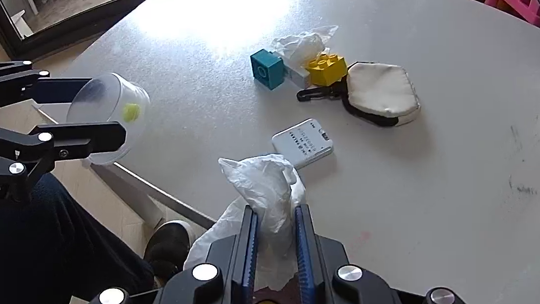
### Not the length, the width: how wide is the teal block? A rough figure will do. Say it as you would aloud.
Four centimetres.

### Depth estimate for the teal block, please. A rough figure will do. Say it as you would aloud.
Thirty centimetres.

